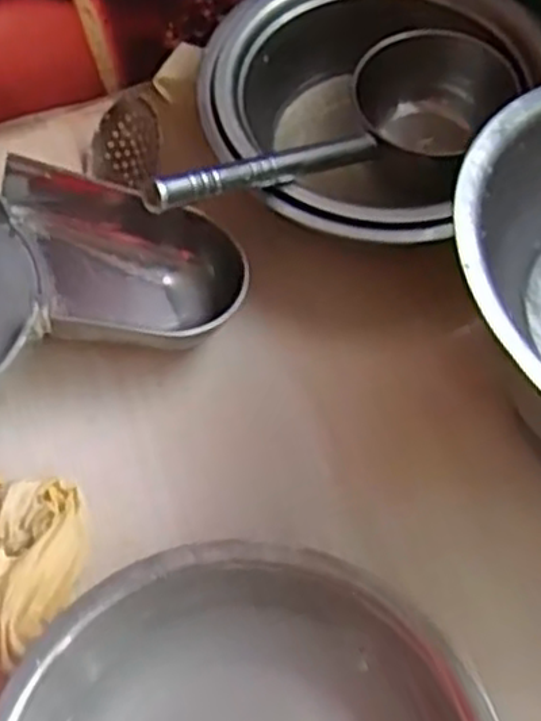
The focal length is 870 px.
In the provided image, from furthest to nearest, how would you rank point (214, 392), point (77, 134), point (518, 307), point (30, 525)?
point (77, 134) → point (214, 392) → point (30, 525) → point (518, 307)

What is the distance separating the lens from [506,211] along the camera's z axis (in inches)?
22.73

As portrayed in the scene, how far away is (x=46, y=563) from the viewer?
1.996 feet

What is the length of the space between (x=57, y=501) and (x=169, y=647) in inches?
5.36

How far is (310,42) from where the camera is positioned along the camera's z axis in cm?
84.8

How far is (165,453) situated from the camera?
0.726m

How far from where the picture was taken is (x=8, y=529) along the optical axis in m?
0.634

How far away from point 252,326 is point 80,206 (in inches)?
7.37

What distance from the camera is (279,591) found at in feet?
1.972

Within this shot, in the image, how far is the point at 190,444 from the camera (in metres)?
0.730

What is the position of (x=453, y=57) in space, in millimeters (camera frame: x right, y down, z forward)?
(169, -279, 800)

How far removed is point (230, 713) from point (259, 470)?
190mm

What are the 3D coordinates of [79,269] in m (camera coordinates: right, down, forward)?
(-0.169, -0.080, 0.759)

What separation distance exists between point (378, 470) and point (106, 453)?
221 mm

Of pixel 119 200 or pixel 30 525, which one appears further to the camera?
pixel 119 200

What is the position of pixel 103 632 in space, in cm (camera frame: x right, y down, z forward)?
(-11.3, 18.3, 59.5)

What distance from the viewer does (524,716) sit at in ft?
2.037

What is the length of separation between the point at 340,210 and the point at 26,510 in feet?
1.104

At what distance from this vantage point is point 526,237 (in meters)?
0.595

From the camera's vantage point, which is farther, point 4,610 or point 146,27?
point 146,27

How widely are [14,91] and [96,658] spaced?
0.610m

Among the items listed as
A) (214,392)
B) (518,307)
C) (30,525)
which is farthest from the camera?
(214,392)

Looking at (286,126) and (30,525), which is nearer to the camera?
(30,525)
